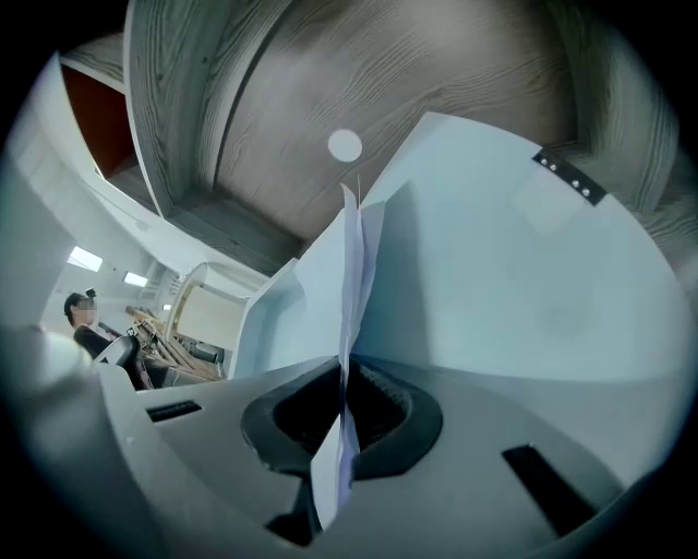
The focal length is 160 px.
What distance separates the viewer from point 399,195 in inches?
5.53

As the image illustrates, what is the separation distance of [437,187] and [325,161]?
190mm

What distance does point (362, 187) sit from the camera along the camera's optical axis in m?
0.25

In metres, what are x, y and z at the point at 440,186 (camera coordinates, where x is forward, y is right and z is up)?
(0.103, 0.066, 0.067)

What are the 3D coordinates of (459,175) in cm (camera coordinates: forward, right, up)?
(8.8, 7.4, 6.8)

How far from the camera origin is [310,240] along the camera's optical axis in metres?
0.43

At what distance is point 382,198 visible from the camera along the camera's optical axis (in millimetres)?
163

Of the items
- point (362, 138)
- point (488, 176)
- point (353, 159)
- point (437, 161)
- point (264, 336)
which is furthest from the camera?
point (264, 336)

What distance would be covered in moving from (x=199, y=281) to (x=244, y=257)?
986 millimetres

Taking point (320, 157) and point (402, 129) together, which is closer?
point (402, 129)

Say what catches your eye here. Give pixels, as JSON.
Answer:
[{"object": "sheet", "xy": [354, 257]}, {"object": "folder", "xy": [525, 273]}]

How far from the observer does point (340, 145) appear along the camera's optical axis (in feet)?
0.64

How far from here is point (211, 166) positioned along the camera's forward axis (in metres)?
0.24

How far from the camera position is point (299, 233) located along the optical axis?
41.9 centimetres

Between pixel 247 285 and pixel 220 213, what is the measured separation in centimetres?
137.2

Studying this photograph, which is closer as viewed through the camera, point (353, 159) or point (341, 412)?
point (341, 412)

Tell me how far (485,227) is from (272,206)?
0.40 m

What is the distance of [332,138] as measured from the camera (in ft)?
0.61
